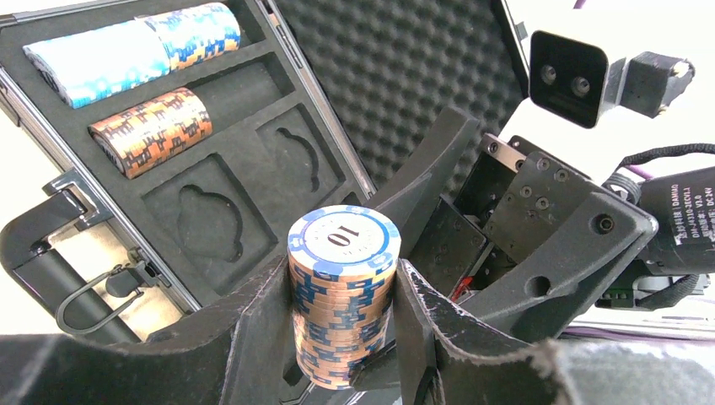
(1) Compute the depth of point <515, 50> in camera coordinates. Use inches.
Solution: 15.0 inches or so.
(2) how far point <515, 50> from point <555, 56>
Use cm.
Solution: It's about 24.6 centimeters.
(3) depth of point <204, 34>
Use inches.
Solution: Somewhere near 10.7 inches.
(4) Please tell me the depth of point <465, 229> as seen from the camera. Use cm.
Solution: 19.3 centimeters.
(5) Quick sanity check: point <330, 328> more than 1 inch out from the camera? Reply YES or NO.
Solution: YES
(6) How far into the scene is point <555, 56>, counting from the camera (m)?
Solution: About 0.166 meters.
